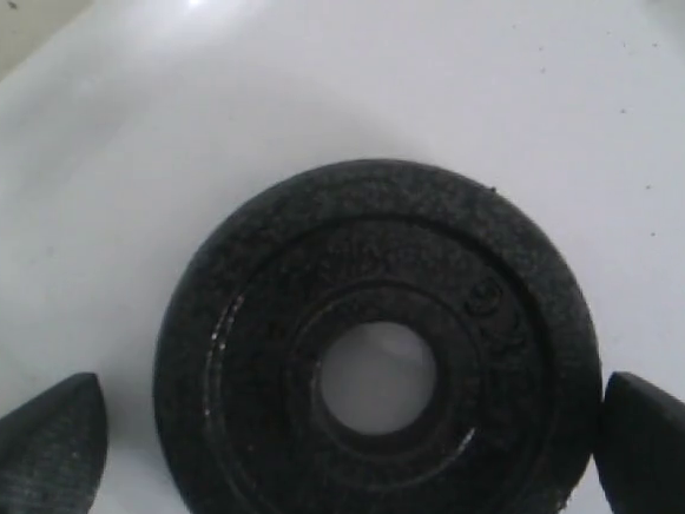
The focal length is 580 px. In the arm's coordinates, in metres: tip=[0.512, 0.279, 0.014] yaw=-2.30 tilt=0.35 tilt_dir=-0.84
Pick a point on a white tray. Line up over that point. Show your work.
White tray: pixel (159, 142)
Where the gripper would land: (352, 400)
Offset right in the image ≈ -0.044 m
Offset up in the image ≈ 0.057 m
Image right, in the arm's axes = (cos(yaw), sin(yaw)) = (cos(-2.30), sin(-2.30)) = (-0.666, -0.746)
Image up, in the arm's axes = (-sin(yaw), cos(yaw)) = (0.746, -0.666)
Move = offset right × image right + offset up × image up = -0.044 × (-0.666, -0.746) + 0.057 × (0.746, -0.666) = (0.072, -0.005) m
Goal = tip + move = (0.512, 0.279) + (0.072, -0.005) = (0.584, 0.274) m
Length of the move = √(0.072² + (-0.005)²) = 0.072 m
Lined up before moving (within 0.02 m)? 0.072 ≥ 0.02, so no
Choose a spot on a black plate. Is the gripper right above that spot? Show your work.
Black plate: pixel (252, 354)
Where the gripper would land: (352, 400)
Offset right in the image ≈ -0.021 m
Offset up in the image ≈ 0.012 m
Image right, in the arm's axes = (cos(yaw), sin(yaw)) = (cos(-2.30), sin(-2.30)) = (-0.666, -0.746)
Image up, in the arm's axes = (-sin(yaw), cos(yaw)) = (0.746, -0.666)
Move = offset right × image right + offset up × image up = -0.021 × (-0.666, -0.746) + 0.012 × (0.746, -0.666) = (0.023, 0.008) m
Goal = tip + move = (0.512, 0.279) + (0.023, 0.008) = (0.535, 0.287) m
Length of the move = √(0.023² + 0.008²) = 0.024 m
Lined up (within 0.02 m)? 0.024 ≥ 0.02, so no
